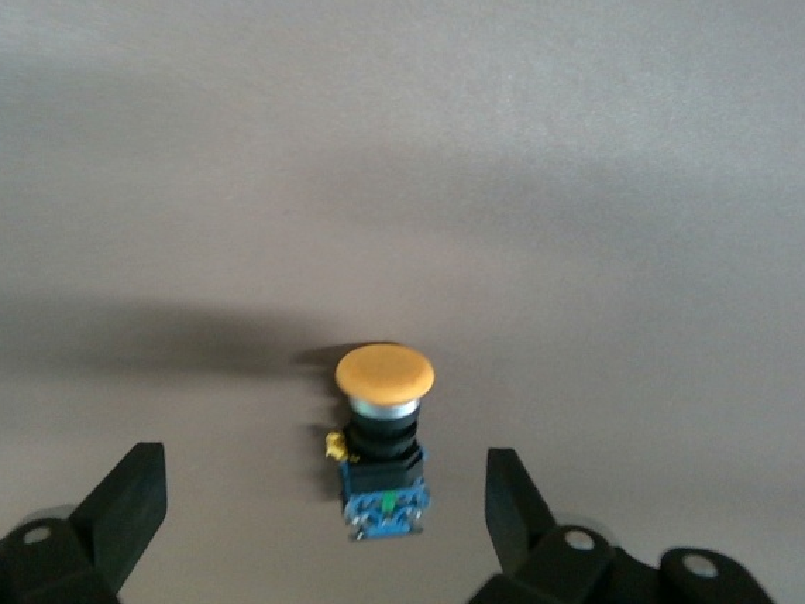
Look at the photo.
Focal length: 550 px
<question>How far in the gripper's pointing direction does the button at (384, 442) lie beyond the fingertips?
a: 3cm
b: 4cm
c: 5cm
d: 7cm</question>
<answer>c</answer>
<question>Within 0.9cm, is the end effector aimed at the button at (384, 442)?
a: No
b: Yes</question>
<answer>a</answer>
